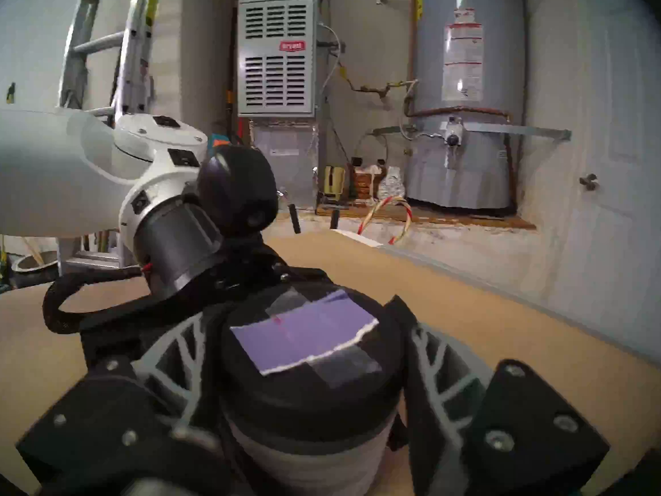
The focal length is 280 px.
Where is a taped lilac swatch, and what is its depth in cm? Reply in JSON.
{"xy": [304, 333], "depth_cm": 9.7}
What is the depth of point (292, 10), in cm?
108.0
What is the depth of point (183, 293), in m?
0.120
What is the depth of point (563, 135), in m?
1.043
